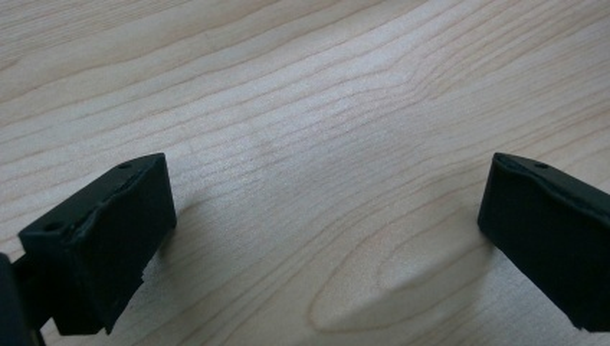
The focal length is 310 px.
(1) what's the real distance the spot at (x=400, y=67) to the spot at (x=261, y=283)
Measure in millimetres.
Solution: 91 mm
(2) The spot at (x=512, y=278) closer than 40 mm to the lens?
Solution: no
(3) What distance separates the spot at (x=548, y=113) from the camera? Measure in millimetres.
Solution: 111 mm
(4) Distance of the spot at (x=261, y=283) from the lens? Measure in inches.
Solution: 3.5 in
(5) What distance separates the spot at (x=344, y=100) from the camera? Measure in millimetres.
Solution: 112 mm
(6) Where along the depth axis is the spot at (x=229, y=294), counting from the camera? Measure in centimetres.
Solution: 8.7 cm
